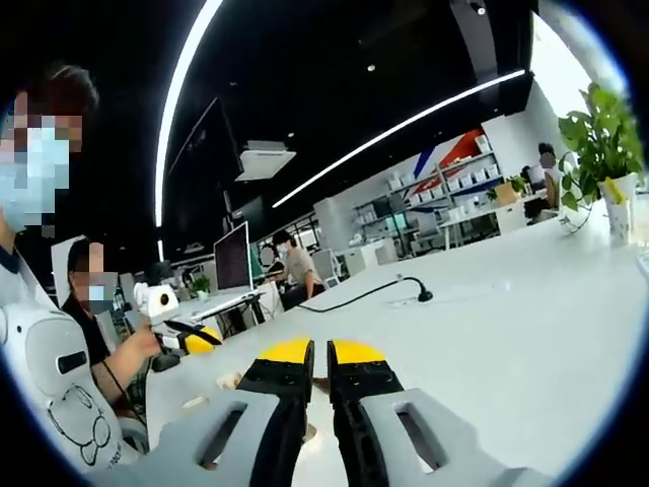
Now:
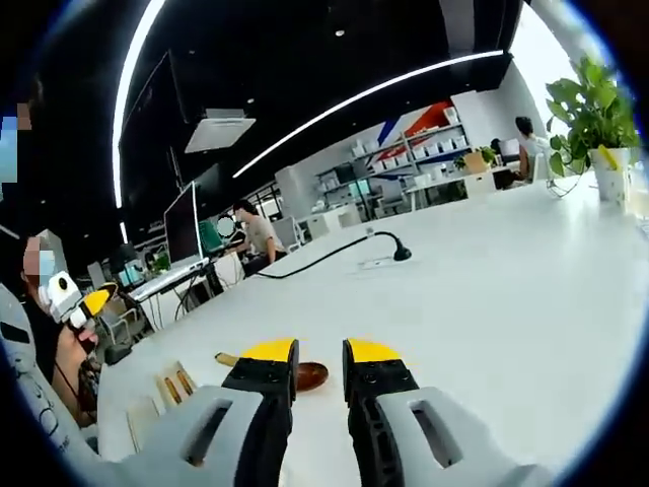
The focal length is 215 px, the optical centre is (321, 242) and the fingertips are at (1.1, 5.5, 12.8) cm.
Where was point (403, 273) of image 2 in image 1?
[426, 312]
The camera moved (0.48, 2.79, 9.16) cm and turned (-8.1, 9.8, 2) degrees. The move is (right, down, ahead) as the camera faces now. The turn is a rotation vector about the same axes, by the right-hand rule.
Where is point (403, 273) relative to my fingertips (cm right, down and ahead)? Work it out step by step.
In image 1: (426, 312)
Lens distortion: too large to triangulate
Depth by eye ≈ 34.4 cm
Right of the camera ≈ 13.8 cm
Down from the camera ≈ 5.2 cm
From the fingertips = (right, down, depth) - fingertips = (13.8, 5.2, 34.4) - (1.1, 5.5, 12.8) = (12.7, -0.3, 21.6) cm
Between the fingers? no
